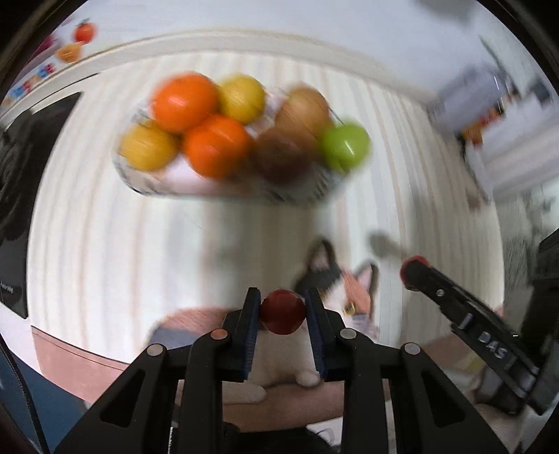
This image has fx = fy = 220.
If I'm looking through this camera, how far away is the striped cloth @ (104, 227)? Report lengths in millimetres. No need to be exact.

189 mm from the camera.

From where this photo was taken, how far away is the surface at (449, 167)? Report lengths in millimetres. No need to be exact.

Looks like 342 mm.

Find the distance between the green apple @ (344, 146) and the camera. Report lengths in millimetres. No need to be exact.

Approximately 196 mm.

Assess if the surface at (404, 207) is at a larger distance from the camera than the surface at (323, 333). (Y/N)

Y

